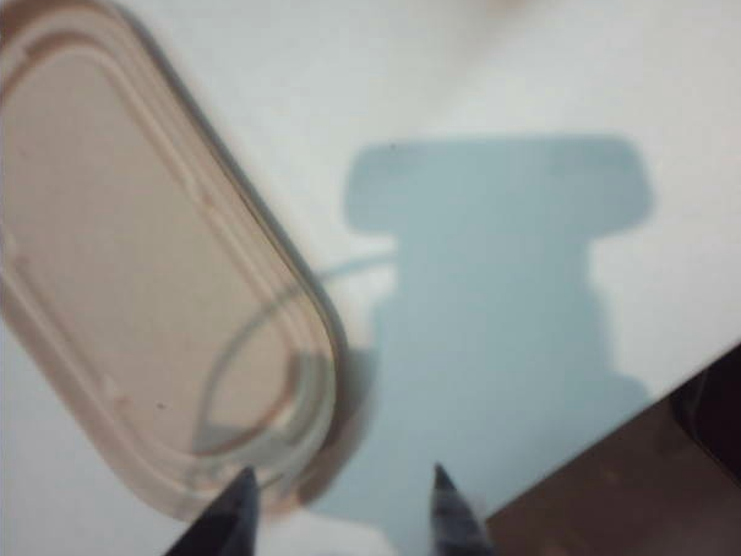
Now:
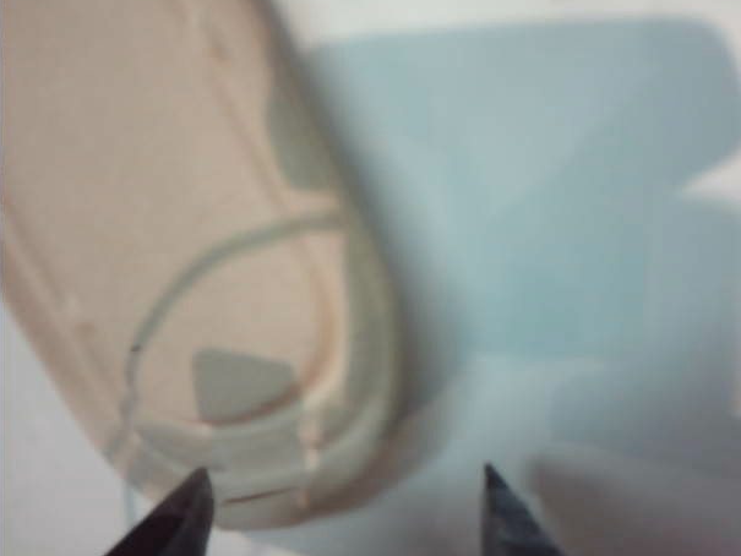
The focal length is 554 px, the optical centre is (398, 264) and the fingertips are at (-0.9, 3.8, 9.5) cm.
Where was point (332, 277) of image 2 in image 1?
[295, 335]
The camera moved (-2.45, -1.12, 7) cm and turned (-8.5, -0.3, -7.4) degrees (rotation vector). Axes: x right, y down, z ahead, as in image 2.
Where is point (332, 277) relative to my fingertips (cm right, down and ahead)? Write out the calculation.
Same point in image 1: (295, 335)
Lens distortion: small
Corrected for the turn = (295, 335) rotated by (8.5, 0.3, 7.4) degrees = (296, 239)
Parallax in y = 239 - 277 = -38 px
Pixels from centre = 239 - 264 = -25 px
Depth = (focal length * move down - pixels from centre * move ahead) / parallax = (554 * (-1.12) - (-25) * 7) / (-38) = (-620.48 - (-175)) / (-38) = -445.48 / (-38) = 11.7 cm
Right of the camera = (x - centre x) * depth / focal length = (332 - 398) * 11.7 / 554 = -1.4 cm
Down from the camera = (y - centre y) * depth / focal length = (277 - 264) * 11.7 / 554 = 0.3 cm
Offset = (right, down, depth) - fingertips = (-1.4, 0.3, 11.7) - (-0.9, 3.8, 9.5) = (-0.5, -3.5, 2.2) cm
If I closed now, would that point be between the fingertips? no
